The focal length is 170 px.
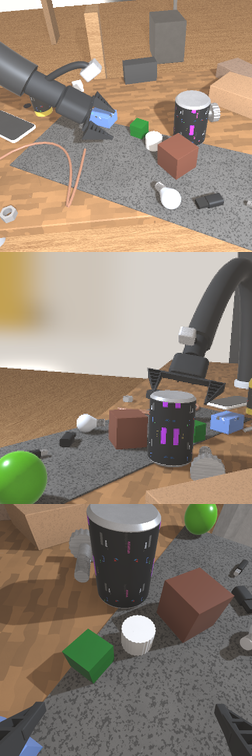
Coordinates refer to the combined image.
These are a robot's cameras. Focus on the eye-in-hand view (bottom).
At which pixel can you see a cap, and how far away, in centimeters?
(137, 635), 18.5 centimeters

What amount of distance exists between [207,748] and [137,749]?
0.063 m

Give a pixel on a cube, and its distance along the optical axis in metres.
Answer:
[90,655], 0.166 metres

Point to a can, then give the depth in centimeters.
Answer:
(123, 550), 17.1 centimeters

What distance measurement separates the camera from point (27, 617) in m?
0.236

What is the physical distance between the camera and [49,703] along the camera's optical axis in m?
0.174

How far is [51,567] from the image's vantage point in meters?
0.294

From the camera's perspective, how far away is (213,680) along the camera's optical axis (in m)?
0.186

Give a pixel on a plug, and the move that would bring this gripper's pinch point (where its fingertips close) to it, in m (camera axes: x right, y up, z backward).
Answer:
(245, 599), offset (0.176, 0.094, -0.132)

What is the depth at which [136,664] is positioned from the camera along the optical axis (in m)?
0.197

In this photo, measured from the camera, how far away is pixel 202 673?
191 mm

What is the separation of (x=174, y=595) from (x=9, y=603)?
0.213m

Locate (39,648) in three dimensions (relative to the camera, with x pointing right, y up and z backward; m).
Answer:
(-0.096, -0.020, -0.211)

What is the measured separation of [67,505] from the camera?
0.301 m

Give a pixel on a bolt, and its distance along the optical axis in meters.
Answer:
[84,554], 0.261 meters

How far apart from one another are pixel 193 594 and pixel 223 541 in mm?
280

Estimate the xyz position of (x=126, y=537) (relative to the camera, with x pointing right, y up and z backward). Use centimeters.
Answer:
(0.2, 8.4, -16.0)

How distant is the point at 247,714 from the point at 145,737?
10.8 centimetres

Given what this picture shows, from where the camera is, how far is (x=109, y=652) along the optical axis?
0.572ft
